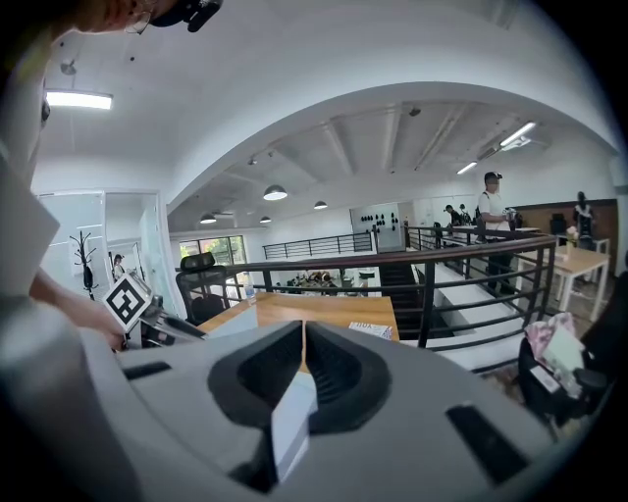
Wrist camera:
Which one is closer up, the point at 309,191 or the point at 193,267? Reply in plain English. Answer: Of the point at 193,267 and the point at 309,191, the one nearer the lens is the point at 193,267.
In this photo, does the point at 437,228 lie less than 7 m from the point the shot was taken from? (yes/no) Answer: Yes
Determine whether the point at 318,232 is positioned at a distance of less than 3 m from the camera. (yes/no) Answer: No
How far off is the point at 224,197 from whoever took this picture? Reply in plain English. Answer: The camera sees the point at 224,197 at a depth of 5.61 m.
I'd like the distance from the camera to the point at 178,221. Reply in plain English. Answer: Seen from the camera, the point at 178,221 lies at a depth of 4.34 m.
